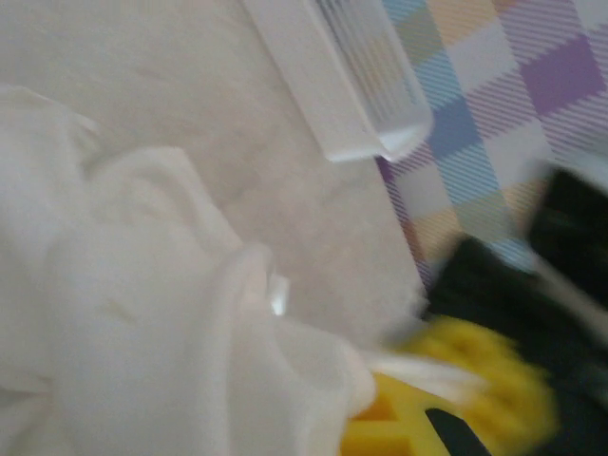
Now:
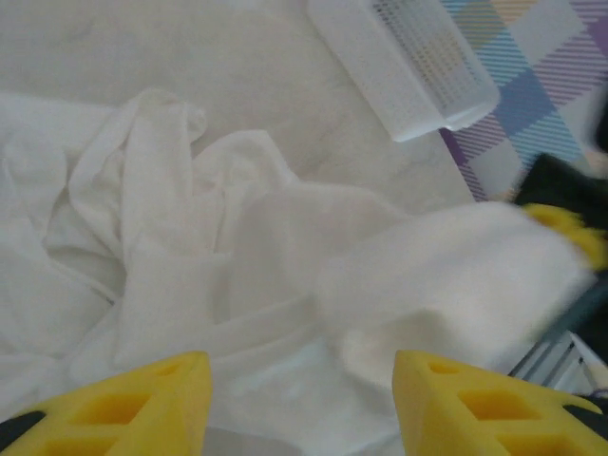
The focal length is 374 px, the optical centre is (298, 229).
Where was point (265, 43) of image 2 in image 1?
[185, 27]
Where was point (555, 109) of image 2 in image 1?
[481, 141]
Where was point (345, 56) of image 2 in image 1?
[280, 55]
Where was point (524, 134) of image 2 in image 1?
[451, 161]
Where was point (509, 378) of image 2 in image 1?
on the gripper
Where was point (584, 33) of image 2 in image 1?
[516, 72]
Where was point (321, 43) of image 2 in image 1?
[254, 34]
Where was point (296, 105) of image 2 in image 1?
[220, 113]
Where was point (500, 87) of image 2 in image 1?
[433, 110]
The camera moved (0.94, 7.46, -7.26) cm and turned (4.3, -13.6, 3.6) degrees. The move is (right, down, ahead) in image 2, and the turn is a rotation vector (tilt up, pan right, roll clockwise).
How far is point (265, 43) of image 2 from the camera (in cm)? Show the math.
Same point in image 1: (185, 27)
Lens distortion: small
Corrected for the turn = (185, 27) rotated by (-4.3, 13.6, -3.6) degrees = (269, 74)
Parallax in y = 74 - 43 = 31 px
Pixels from centre = 74 - 229 = -155 px
Depth = (focal length * move down - pixels from centre * move ahead) / parallax = (374 * 7.46 - (-155) * (-7.26)) / 31 = (2790.04 - 1125.3) / 31 = 1664.74 / 31 = 53.7 cm
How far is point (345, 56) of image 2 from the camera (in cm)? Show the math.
Same point in image 1: (280, 55)
Lens distortion: small
Corrected for the turn = (280, 55) rotated by (-4.3, 13.6, -3.6) degrees = (359, 85)
Parallax in y = 85 - 56 = 29 px
Pixels from centre = 85 - 229 = -144 px
Depth = (focal length * move down - pixels from centre * move ahead) / parallax = (374 * 7.46 - (-144) * (-7.26)) / 29 = (2790.04 - 1045.44) / 29 = 1744.6 / 29 = 60.2 cm
